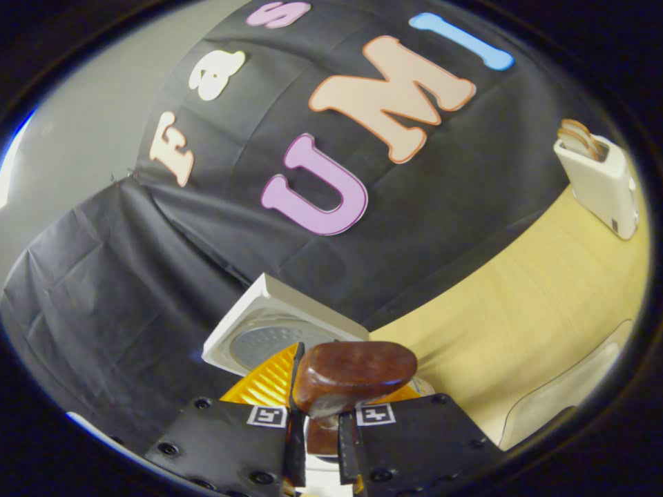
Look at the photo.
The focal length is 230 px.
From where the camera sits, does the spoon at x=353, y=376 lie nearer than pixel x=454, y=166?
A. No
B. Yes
B
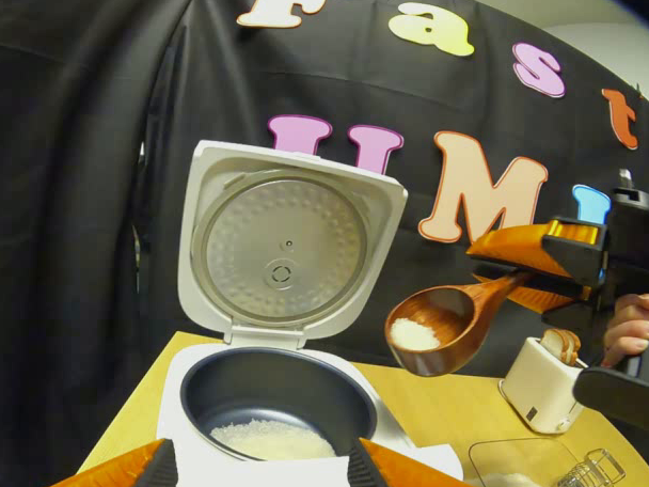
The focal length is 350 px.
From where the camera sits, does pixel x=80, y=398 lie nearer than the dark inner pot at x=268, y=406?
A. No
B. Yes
A
